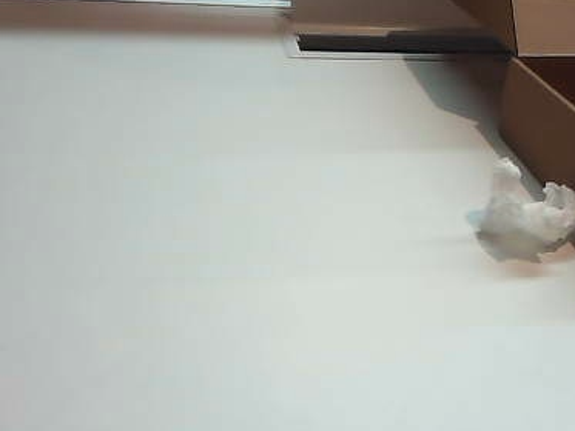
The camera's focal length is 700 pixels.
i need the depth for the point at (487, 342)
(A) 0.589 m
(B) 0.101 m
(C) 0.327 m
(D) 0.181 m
(C)
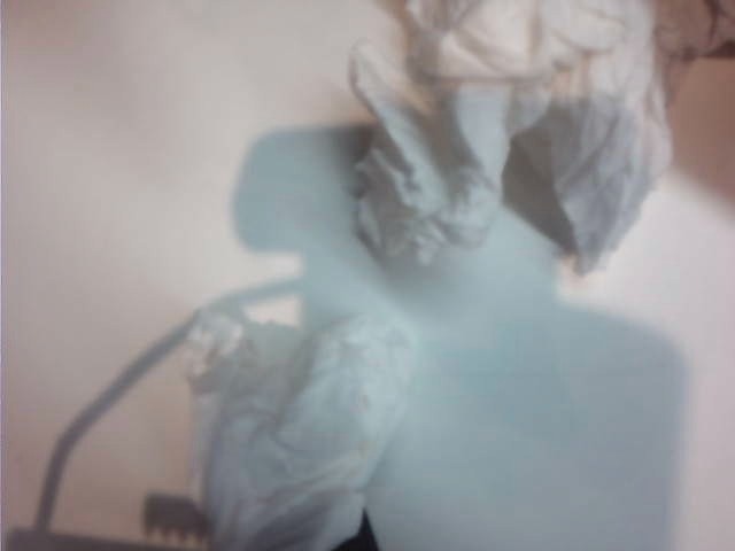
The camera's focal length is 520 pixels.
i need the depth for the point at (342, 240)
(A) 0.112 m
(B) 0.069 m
(A)
